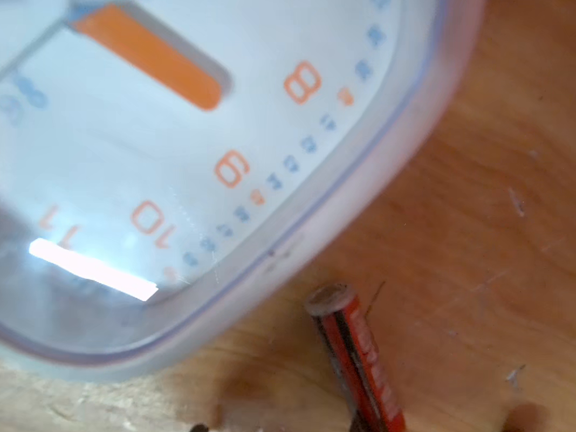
Question: Verify: pixel <567, 170> has smaller depth from the camera than pixel <116, 52>. Write 1 for yes and 0 for no.
Answer: 0

Question: Is pixel <416, 233> nearer than 17cm to the camera or not? Write 1 for yes and 0 for no.
Answer: 1

Question: Tell me the distance between pixel <116, 52> and pixel <416, 233>. Reply in plain English.
Answer: Somewhere around 7.8cm.

Question: Guess how far pixel <172, 380> is from the lens. Reply in plain English.
Answer: Close to 9.6cm.

Question: Kindly provide the distance between pixel <567, 170> and pixel <463, 418>. Reply in plain English.
Answer: That's roughly 7.2cm.

Question: What's the distance from my viewpoint to pixel <463, 418>? Reply in plain English.
Answer: Approximately 10.7cm.

Question: Need depth of pixel <347, 300> from the camera. Reply in plain English.
Answer: 8.8cm, roughly.

